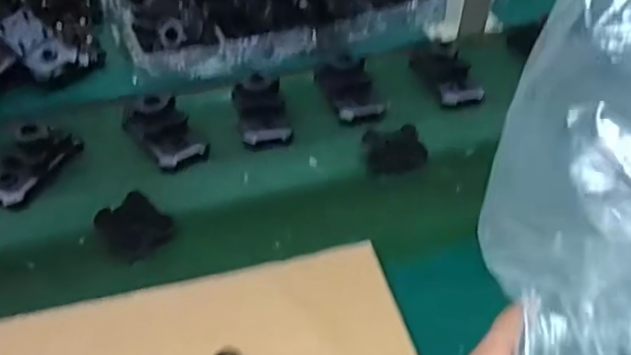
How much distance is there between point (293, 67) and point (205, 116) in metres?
0.16

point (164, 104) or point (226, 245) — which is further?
point (164, 104)

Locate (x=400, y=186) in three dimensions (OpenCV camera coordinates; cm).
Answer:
(8.4, 0.9, 59.4)

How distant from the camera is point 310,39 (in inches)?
29.17

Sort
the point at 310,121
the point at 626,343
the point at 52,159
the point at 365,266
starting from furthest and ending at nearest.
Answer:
the point at 310,121
the point at 52,159
the point at 365,266
the point at 626,343

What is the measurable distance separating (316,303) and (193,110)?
10.52 inches

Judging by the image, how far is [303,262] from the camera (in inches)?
19.68

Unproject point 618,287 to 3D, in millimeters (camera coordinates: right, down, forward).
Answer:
(228, 83, 453)

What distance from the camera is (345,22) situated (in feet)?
2.45

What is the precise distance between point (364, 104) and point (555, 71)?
38.1 cm

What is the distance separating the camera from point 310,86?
70.7cm

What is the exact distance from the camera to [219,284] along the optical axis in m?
0.48

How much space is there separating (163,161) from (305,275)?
20.2 centimetres

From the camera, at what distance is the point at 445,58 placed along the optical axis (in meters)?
0.70

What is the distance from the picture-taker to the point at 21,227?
1.858ft

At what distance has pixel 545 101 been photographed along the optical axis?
1.035ft

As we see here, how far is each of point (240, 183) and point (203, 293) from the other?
14.6cm

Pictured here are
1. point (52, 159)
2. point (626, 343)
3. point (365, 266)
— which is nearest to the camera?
point (626, 343)

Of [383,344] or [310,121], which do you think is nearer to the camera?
[383,344]

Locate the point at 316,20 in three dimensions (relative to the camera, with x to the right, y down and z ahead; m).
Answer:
(0.001, -0.190, 0.730)

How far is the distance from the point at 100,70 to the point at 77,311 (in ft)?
1.23

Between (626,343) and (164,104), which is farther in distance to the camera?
(164,104)

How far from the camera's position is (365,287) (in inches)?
18.98
